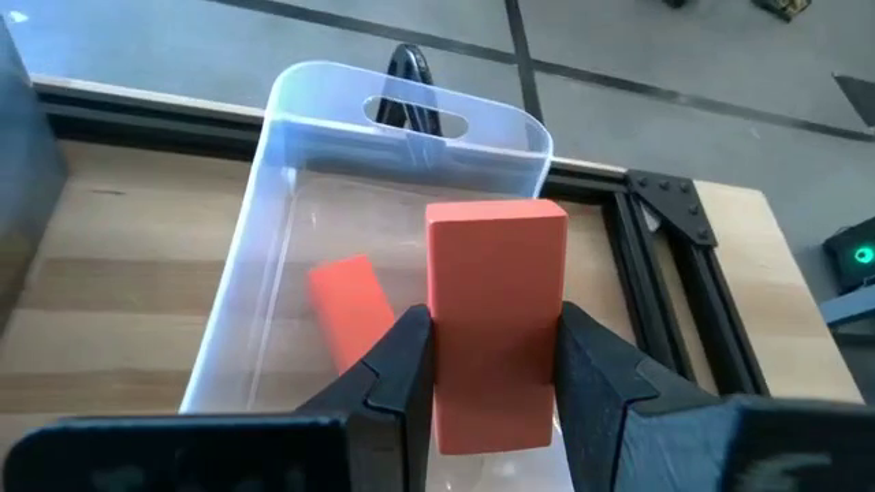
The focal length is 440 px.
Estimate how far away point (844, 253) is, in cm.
184.6
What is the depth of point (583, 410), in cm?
7.9
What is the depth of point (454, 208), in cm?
9.7
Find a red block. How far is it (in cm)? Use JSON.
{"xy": [496, 239], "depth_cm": 9.3}
